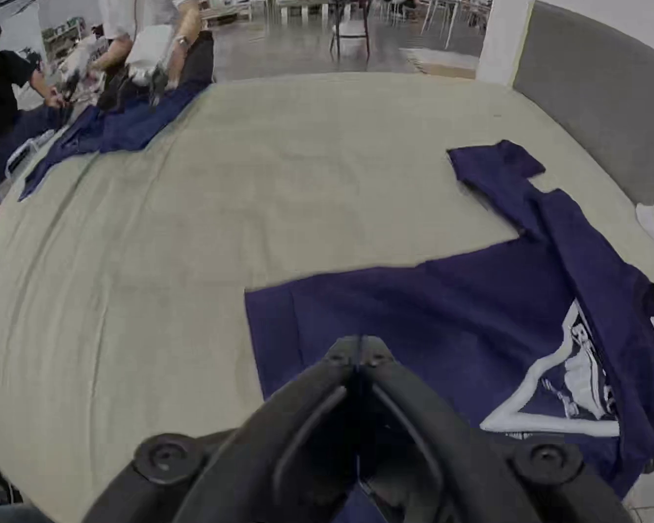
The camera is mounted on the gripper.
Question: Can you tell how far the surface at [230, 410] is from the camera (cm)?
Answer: 25.2 cm

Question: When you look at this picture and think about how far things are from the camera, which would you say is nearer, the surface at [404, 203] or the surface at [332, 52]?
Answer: the surface at [404, 203]

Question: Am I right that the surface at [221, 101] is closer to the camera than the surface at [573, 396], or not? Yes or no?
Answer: no

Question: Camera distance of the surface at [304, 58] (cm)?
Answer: 243.2 cm

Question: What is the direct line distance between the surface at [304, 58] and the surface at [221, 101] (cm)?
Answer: 245.7 cm

